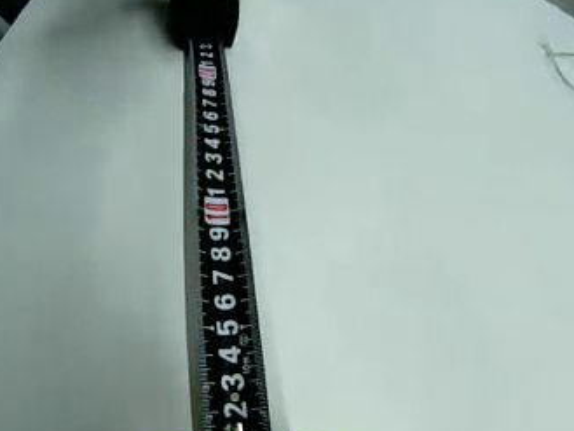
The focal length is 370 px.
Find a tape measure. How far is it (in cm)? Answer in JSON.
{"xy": [231, 388], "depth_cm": 12.3}
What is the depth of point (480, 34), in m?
0.243
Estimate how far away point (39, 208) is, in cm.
16.1
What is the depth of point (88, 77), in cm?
19.7
